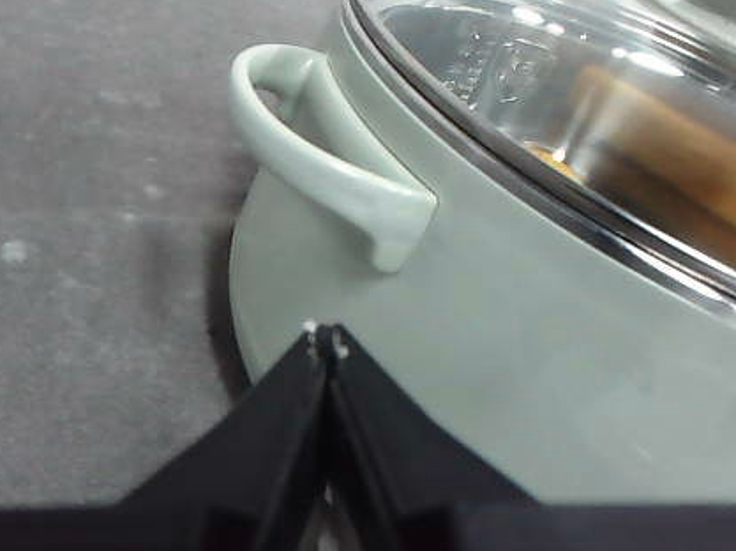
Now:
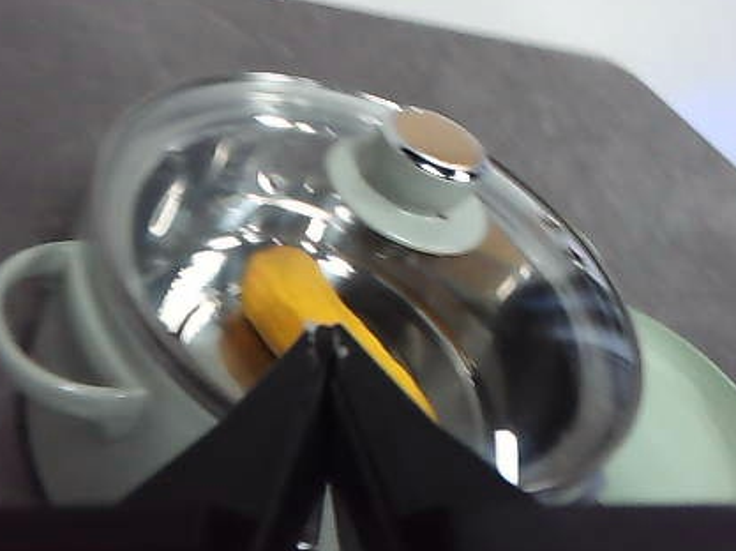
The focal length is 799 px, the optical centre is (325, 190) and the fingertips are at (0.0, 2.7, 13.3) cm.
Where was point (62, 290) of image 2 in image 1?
[312, 95]
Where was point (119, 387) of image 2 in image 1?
[402, 184]
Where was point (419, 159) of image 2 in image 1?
out of view
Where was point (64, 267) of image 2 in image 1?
[311, 73]
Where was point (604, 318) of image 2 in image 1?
out of view
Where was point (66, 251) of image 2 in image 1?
[310, 57]
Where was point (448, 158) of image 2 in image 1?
out of view
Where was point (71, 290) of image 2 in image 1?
[322, 95]
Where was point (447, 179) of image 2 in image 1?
out of view
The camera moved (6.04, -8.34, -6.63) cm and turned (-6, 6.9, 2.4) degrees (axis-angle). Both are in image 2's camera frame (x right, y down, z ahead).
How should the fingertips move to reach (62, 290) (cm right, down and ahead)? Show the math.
Match in image 1: (312, 95)
Lens distortion: small
Corrected for the turn = (312, 95) rotated by (6, -6.9, -2.4) degrees = (208, 10)
Shift in y = 10 − 290 = -280 px
Pixels from centre = 10 − 190 = -180 px
Depth = (focal length × move down − pixels from centre × move ahead) ÷ shift = (799 × (-8.34) − (-180) × (-6.63)) ÷ (-280) = (-6663.66 − 1193.4) ÷ (-280) = -7857.06 ÷ (-280) = 28.1 cm
Right of the camera = (x − centre x) × depth ÷ focal length = (62 − 325) × 28.1 ÷ 799 = -9.2 cm
Down from the camera = (y − centre y) × depth ÷ focal length = (290 − 190) × 28.1 ÷ 799 = 3.5 cm
Offset = (right, down, depth) − fingertips = (-9.2, 3.5, 28.1) − (0.0, 2.7, 13.3) = (-9.2, 0.8, 14.8) cm
Between the fingers? no
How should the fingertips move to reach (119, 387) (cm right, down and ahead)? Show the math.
Match in image 1: (402, 184)
Lens distortion: small
Corrected for the turn = (402, 184) rotated by (6, -6.9, -2.4) degrees = (304, 99)
Shift in y = 99 − 387 = -288 px
Pixels from centre = 99 − 190 = -91 px
Depth = (focal length × move down − pixels from centre × move ahead) ÷ shift = (799 × (-8.34) − (-91) × (-6.63)) ÷ (-288) = (-6663.66 − 603.33) ÷ (-288) = -7266.99 ÷ (-288) = 25.2 cm
Right of the camera = (x − centre x) × depth ÷ focal length = (119 − 325) × 25.2 ÷ 799 = -6.5 cm
Down from the camera = (y − centre y) × depth ÷ focal length = (387 − 190) × 25.2 ÷ 799 = 6.2 cm
Offset = (right, down, depth) − fingertips = (-6.5, 6.2, 25.2) − (0.0, 2.7, 13.3) = (-6.5, 3.5, 11.9) cm
Between the fingers? no
